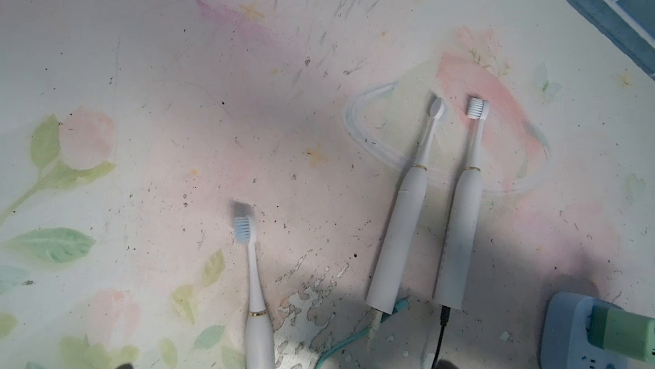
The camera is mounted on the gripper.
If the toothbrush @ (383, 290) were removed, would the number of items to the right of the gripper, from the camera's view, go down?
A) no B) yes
B

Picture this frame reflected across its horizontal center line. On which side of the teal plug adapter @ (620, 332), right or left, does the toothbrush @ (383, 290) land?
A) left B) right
A

